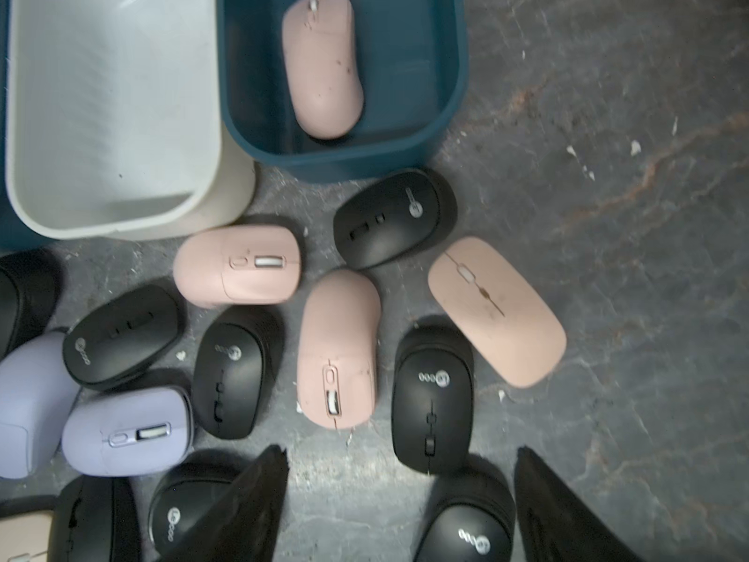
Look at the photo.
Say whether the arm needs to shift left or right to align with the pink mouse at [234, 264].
left
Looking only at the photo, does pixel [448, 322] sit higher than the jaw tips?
yes
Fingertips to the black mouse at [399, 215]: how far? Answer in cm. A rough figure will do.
16 cm
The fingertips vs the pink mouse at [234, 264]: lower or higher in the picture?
lower
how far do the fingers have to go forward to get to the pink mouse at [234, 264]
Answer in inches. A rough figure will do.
6 in
